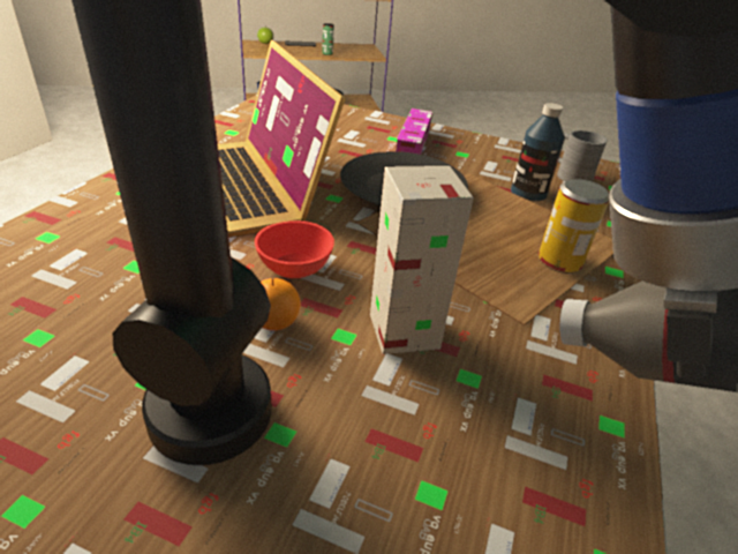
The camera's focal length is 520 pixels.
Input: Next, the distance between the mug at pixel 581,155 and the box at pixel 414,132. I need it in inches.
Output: My estimate is 12.8 in.
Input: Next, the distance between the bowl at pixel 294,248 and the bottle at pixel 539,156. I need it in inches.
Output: My estimate is 18.0 in.
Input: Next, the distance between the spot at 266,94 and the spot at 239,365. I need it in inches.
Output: My estimate is 25.0 in.
